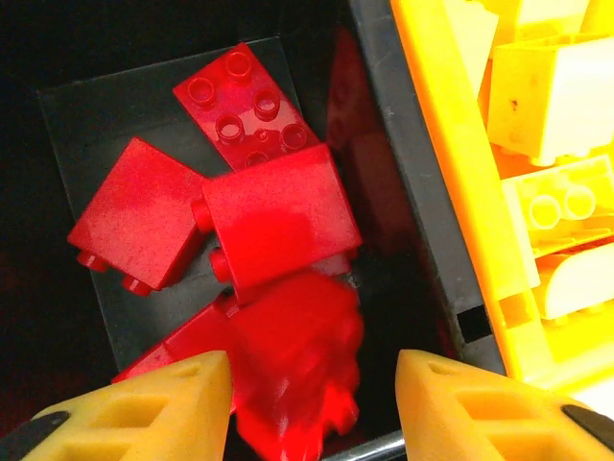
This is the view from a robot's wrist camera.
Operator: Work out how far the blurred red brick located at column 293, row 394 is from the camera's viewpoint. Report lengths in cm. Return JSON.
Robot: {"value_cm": 9.6}
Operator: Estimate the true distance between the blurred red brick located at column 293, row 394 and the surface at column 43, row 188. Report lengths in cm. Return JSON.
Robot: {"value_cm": 11.1}
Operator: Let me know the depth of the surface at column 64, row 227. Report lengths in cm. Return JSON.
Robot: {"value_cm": 13.8}
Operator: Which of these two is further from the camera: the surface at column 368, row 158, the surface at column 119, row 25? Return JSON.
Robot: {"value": "surface at column 119, row 25"}
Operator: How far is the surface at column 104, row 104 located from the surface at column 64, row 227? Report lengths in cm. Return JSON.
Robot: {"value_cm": 5.0}
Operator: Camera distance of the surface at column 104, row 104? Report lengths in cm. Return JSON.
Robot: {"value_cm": 14.6}
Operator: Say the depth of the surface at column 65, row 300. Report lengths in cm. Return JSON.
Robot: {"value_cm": 12.6}
